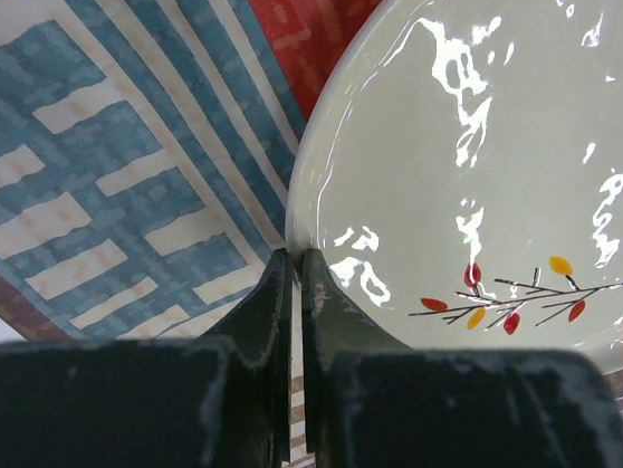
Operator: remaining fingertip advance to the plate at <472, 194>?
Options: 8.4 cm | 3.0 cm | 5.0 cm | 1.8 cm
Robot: 1.8 cm
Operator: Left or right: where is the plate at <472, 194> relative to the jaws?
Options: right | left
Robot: right
